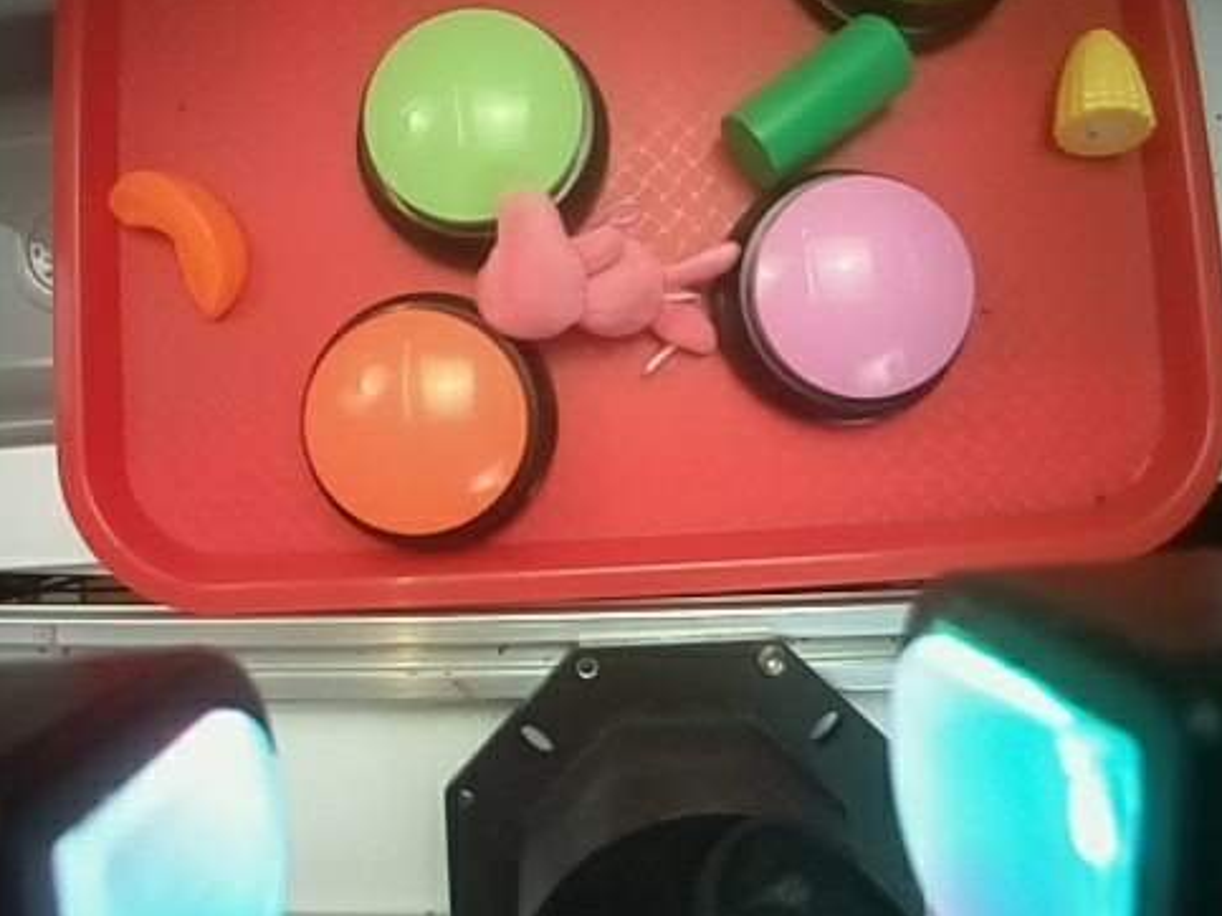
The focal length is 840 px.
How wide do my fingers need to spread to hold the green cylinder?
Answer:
1.1 inches.
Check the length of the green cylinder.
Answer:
2.6 inches.
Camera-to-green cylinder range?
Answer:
10.5 inches.
